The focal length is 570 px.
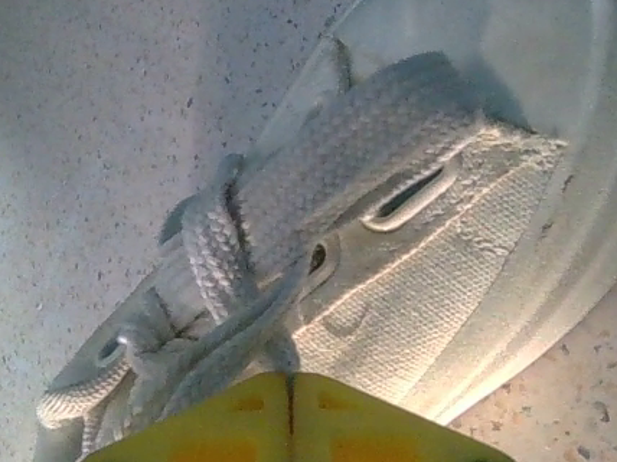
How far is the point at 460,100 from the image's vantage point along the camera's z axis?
10.3cm

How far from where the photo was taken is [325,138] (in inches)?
4.05

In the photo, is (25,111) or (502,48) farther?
(25,111)

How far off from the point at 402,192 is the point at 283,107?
5.2cm

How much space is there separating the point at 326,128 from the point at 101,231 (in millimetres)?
230

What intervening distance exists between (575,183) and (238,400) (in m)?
0.07

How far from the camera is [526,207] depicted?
109mm

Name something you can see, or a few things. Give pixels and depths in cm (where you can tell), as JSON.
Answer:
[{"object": "laces", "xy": [225, 246]}, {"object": "sneaker", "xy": [513, 131], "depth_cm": 10.5}]

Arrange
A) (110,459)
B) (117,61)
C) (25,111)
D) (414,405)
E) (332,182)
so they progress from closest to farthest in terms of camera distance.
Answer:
(110,459), (332,182), (414,405), (117,61), (25,111)

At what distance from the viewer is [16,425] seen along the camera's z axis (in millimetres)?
335

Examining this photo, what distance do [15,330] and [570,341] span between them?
33.5 centimetres

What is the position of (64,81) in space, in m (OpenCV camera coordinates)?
(-0.165, -0.101, 0.367)

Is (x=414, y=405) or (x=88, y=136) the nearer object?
(x=414, y=405)

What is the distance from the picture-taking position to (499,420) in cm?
15.0

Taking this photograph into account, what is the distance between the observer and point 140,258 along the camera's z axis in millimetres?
273

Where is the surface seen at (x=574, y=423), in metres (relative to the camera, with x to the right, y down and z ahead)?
(0.063, 0.046, 0.139)

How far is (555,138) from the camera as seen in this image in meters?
0.10

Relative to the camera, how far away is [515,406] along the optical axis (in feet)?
0.49
